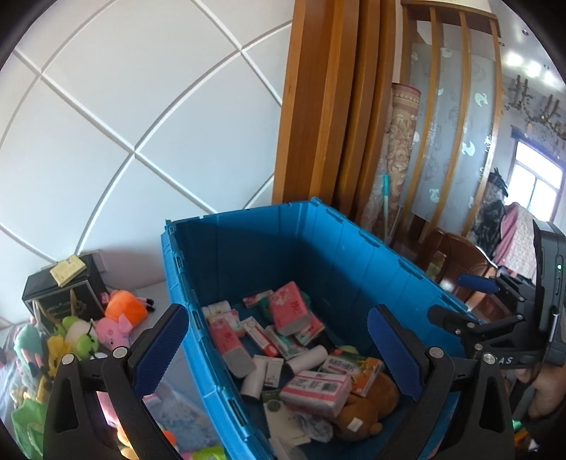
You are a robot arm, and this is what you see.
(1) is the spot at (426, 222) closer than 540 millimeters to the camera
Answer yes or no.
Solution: no
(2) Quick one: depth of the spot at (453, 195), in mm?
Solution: 982
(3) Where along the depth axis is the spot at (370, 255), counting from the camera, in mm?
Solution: 456
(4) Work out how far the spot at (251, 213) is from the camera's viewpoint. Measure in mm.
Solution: 534
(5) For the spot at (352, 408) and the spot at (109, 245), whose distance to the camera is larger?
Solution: spot at (109, 245)
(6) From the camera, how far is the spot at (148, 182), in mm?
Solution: 523
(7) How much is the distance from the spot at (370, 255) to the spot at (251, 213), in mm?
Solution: 300
